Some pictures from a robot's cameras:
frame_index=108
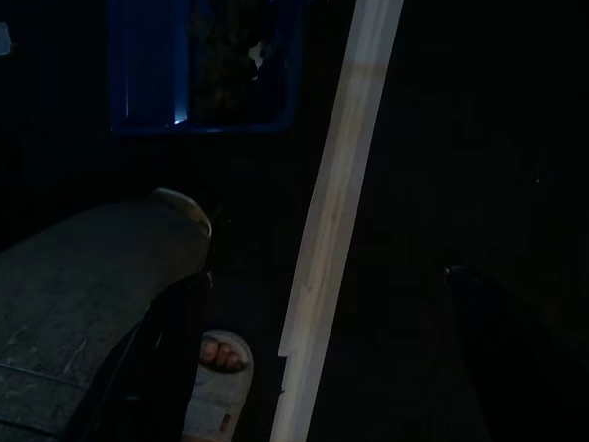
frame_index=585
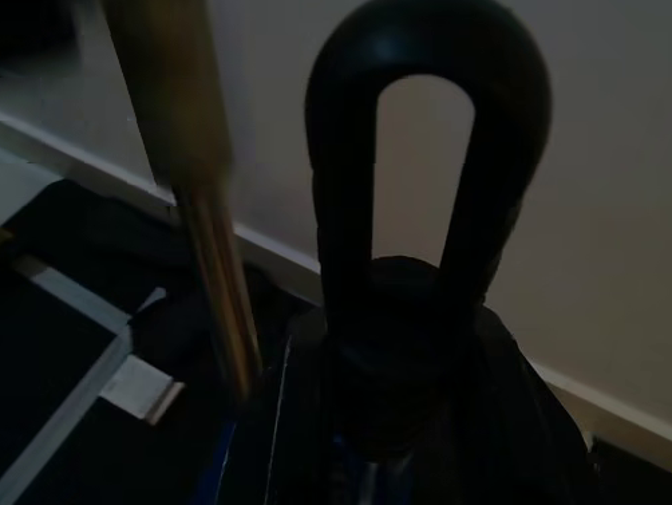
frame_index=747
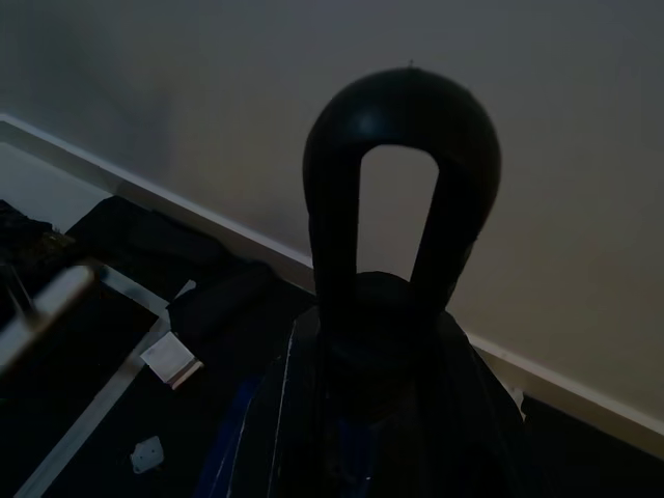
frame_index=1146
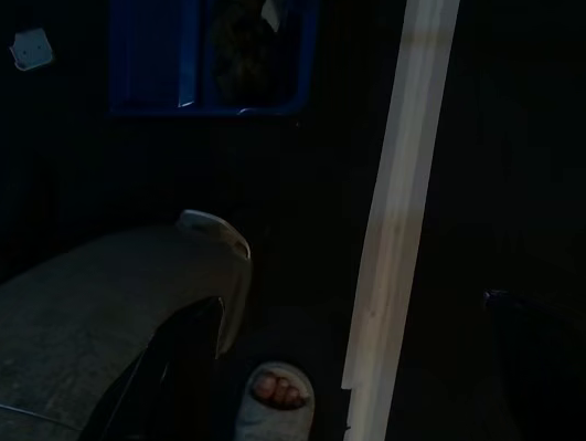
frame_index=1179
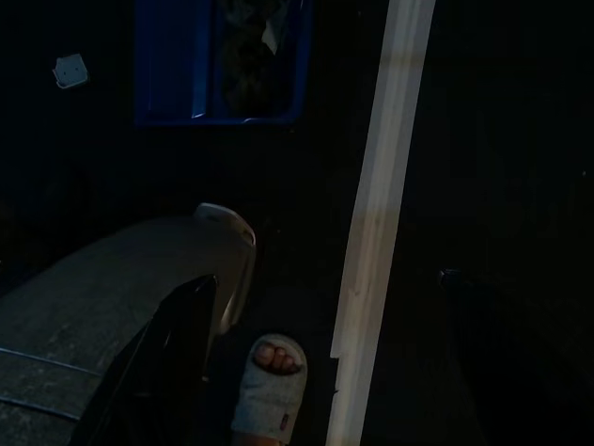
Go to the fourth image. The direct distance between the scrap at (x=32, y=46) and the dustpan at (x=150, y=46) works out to 5.5 inches.
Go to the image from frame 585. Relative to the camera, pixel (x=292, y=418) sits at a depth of 2.8 inches.
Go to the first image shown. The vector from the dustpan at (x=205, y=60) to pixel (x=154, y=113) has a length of 3.9 inches.
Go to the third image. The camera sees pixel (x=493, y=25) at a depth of 12.8 inches.
